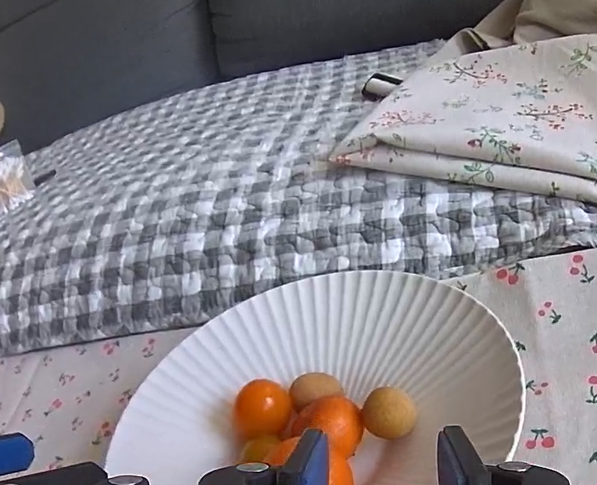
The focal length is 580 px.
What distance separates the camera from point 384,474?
0.844ft

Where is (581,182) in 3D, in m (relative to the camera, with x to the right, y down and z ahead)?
(0.182, -0.042, 0.347)

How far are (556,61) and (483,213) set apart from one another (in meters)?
0.206

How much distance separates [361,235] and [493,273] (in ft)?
0.319

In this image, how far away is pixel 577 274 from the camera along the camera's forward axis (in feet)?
1.007

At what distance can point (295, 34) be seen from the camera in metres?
0.823

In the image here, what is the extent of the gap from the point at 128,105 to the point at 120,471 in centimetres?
78.2

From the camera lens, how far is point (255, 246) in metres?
0.421

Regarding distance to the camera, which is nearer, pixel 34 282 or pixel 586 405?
pixel 586 405

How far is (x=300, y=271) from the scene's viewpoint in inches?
15.60

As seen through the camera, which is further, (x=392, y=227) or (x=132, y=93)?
(x=132, y=93)

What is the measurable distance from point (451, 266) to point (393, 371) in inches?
3.52

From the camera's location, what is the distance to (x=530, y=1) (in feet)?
1.955

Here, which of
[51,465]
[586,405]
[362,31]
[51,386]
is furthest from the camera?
[362,31]

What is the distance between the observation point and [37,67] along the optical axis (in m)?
0.995

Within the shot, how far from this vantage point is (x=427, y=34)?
75.2cm

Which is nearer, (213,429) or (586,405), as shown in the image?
(586,405)

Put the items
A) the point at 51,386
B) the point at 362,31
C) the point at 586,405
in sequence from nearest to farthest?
the point at 586,405
the point at 51,386
the point at 362,31

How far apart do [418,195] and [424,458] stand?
7.87 inches

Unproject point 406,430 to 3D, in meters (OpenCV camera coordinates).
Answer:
(0.051, 0.090, 0.267)

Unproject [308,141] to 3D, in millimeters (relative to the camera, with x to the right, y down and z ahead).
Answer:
(8, -90, 520)

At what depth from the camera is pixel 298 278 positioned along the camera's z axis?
0.396 meters

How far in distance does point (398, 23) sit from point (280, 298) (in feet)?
1.780
